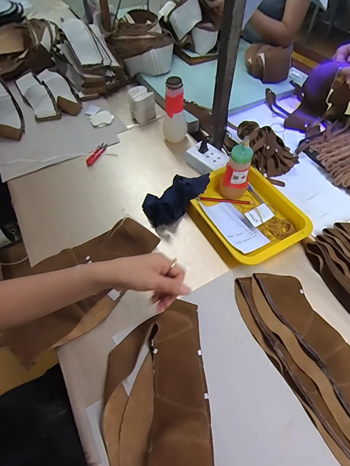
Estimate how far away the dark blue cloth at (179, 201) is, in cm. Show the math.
Endpoints: (147, 218), (209, 176)
Physical size ≈ 18.2 cm
Size in pixels = √((209 − 147)² + (218 − 176)²) = 75 px
Focal length ≈ 250 px
Distance = focal length × physical size / size in pixels = 250 × 18.2 / 75 = 60.7 cm
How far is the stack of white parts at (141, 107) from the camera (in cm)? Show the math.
Endpoints: (141, 85), (141, 124)
Physical size ≈ 12.6 cm
Size in pixels = 124 − 85 = 39 px
Distance = focal length × physical size / size in pixels = 250 × 12.6 / 39 = 80.8 cm
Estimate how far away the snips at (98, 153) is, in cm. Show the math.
Endpoints: (106, 144), (86, 165)
Physical size ≈ 8.4 cm
Size in pixels = √((106 − 86)² + (165 − 144)²) = 29 px
Distance = focal length × physical size / size in pixels = 250 × 8.4 / 29 = 72.4 cm
